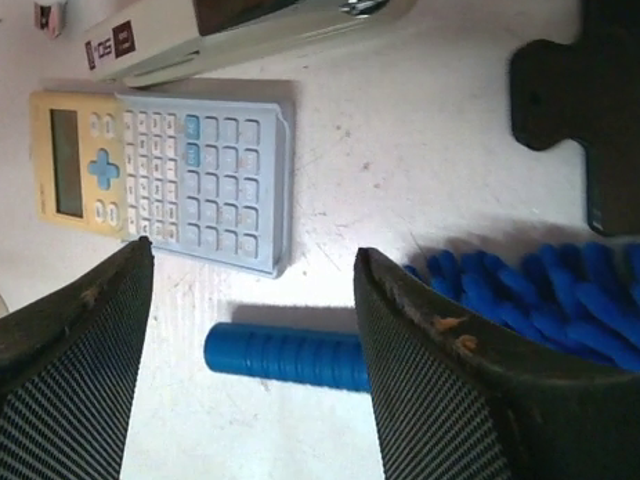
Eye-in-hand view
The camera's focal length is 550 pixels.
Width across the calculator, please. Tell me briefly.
The width across the calculator works out to 7.9 cm.
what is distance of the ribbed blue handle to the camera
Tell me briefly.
The ribbed blue handle is at a depth of 25.1 cm.
